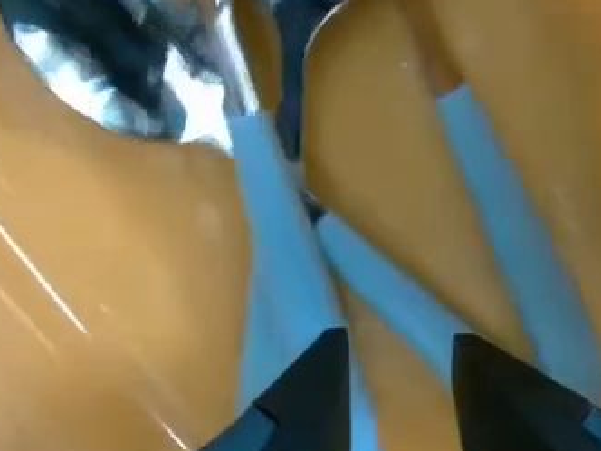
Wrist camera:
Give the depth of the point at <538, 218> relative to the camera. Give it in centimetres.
The camera is 12.5 cm from the point at <538, 218>.

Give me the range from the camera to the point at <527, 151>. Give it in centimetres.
That's 12.0 cm.

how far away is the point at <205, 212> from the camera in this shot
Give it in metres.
0.132 m, roughly.

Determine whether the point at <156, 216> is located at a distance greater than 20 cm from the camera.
No.

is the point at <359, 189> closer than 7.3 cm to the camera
No.

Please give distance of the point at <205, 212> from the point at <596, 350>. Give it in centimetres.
The distance is about 9.6 cm.

